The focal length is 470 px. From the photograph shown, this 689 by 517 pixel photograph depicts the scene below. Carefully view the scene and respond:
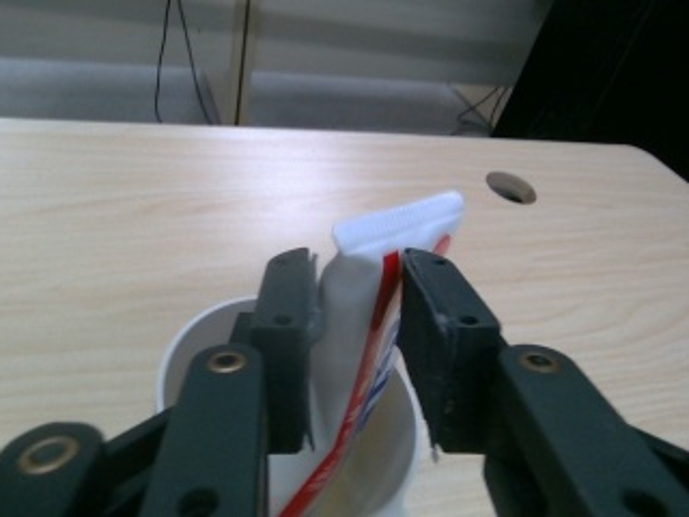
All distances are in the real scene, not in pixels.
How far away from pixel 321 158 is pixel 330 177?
0.093 feet

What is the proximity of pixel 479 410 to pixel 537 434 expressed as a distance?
21 millimetres

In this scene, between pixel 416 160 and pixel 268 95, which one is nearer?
pixel 416 160

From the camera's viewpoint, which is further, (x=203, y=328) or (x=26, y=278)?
(x=26, y=278)

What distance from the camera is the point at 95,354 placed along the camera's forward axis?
0.746 feet

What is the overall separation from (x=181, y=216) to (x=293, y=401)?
10.33 inches

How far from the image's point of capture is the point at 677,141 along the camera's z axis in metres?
1.164

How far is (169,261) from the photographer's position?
0.282 m

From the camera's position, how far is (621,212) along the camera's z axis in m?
0.464

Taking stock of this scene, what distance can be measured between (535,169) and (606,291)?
16.8 cm

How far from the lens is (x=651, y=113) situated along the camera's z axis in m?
1.196

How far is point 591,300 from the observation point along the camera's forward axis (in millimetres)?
356

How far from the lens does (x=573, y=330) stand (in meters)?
0.329

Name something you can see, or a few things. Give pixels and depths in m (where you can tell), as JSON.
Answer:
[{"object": "white cup", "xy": [181, 358]}, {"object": "white toothpaste tube", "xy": [362, 324], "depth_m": 0.100}]

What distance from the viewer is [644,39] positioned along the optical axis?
1.168m

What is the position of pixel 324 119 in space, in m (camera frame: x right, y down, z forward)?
(-0.079, -0.514, 1.728)

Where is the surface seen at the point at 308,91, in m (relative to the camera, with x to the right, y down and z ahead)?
(-0.141, -0.649, 1.810)

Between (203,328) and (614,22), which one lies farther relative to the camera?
(614,22)
